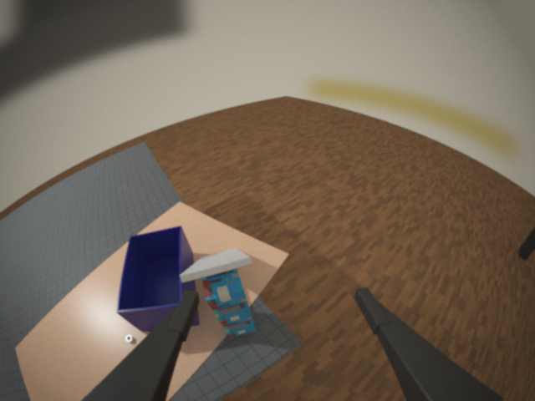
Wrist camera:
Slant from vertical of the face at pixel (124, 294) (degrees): 0
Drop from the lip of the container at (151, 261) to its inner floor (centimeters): 7.8
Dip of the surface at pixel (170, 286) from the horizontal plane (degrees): 0
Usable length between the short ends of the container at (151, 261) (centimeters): 15.8
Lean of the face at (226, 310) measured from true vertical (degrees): 0
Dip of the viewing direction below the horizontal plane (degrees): 38
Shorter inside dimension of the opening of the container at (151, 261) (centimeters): 10.5
